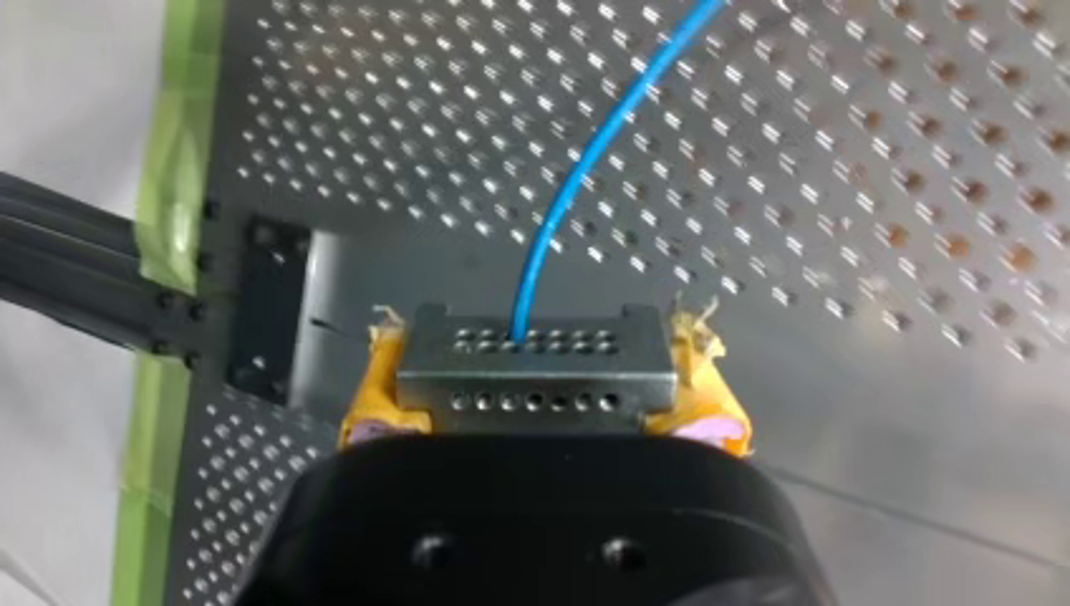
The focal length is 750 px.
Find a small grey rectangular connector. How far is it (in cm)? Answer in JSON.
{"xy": [581, 380], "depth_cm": 11.6}
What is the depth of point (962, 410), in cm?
26.7
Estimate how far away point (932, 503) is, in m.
0.273
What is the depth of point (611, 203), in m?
0.325
